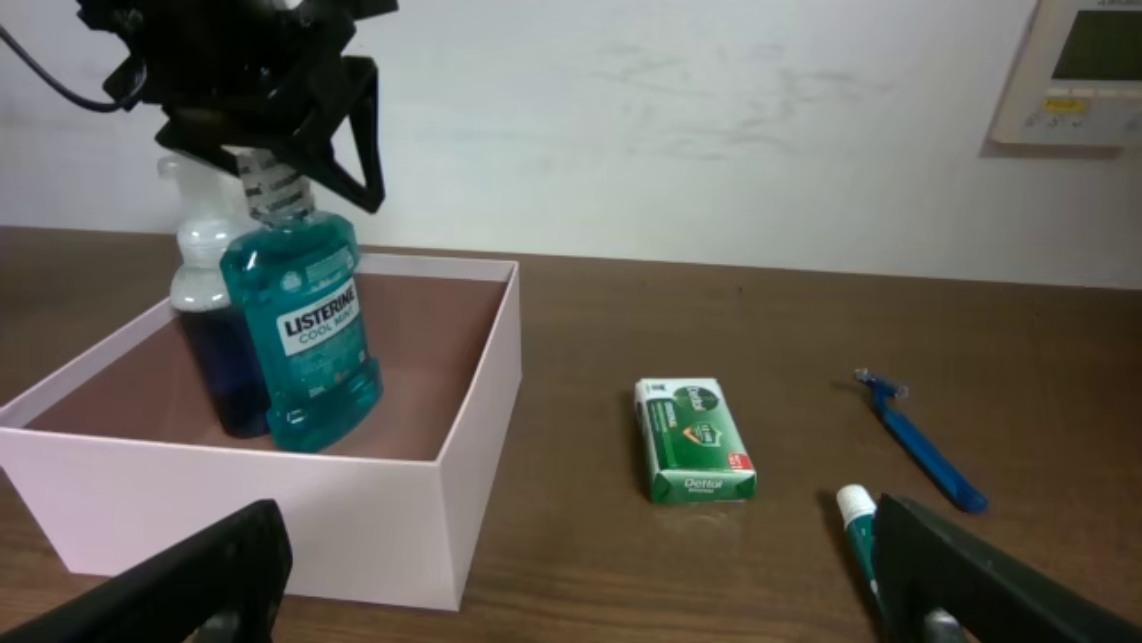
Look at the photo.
In this photo, would you say the mouthwash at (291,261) is down or up from the green soap pack?
A) up
B) down
Answer:
A
Does the width of the green soap pack fall short of 0.03 m?
A) Yes
B) No
Answer:
B
Centring the mouthwash horizontally in the frame: does it need to travel right or left?
A) right
B) left
Answer:
A
Looking at the picture, would you say the mouthwash is left or right of the green soap pack?
A) right
B) left
Answer:
B
